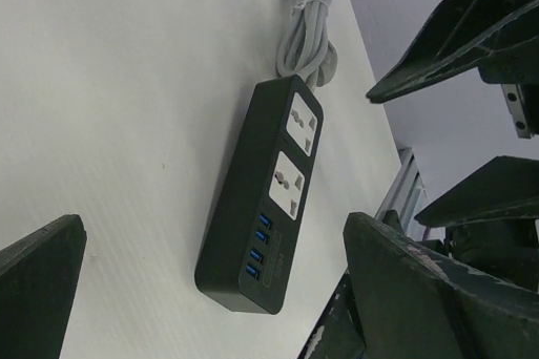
Question: I'd like to know the width of the black plastic power strip. (in centimetres)
Answer: approx. 5.5 centimeters

Question: How far back from the lens is the black plastic power strip? (in centimetres)
Answer: approx. 24.3 centimeters

Question: From the image, estimate how long the black plastic power strip really is. (in centimetres)
Answer: approx. 15.5 centimeters

